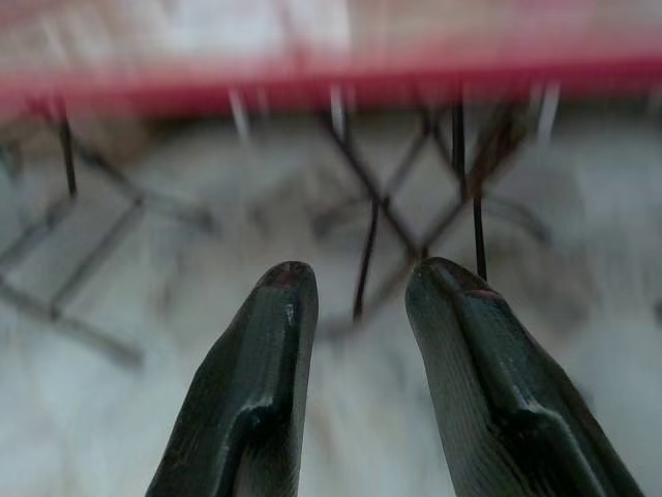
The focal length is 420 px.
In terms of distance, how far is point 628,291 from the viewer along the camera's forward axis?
0.976m

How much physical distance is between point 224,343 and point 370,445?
846 mm

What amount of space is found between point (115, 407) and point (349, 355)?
1.735ft

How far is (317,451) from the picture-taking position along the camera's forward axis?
0.823m

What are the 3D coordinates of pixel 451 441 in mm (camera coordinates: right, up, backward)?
(21, -34, -73)

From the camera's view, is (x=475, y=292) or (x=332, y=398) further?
(x=332, y=398)

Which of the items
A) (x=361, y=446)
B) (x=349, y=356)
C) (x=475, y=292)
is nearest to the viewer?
(x=475, y=292)

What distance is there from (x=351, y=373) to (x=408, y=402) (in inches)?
5.30

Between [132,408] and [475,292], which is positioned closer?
[475,292]

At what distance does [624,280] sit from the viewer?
0.998m

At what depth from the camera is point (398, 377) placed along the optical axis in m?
0.902

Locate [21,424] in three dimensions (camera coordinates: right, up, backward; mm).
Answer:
(-690, -386, -923)

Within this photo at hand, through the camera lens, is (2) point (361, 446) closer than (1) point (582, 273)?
Yes

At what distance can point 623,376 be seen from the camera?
0.853m

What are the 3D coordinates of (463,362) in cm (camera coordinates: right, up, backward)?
(2.1, -1.8, -6.6)

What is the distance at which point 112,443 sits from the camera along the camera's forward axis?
0.869 meters

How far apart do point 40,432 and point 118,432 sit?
0.590 feet

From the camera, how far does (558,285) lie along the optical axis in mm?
1009

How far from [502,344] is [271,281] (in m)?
0.044

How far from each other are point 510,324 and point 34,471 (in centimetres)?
110.7

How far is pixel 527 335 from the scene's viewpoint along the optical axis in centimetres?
6.5

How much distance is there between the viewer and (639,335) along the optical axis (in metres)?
0.899

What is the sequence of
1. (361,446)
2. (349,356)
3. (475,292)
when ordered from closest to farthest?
(475,292), (361,446), (349,356)
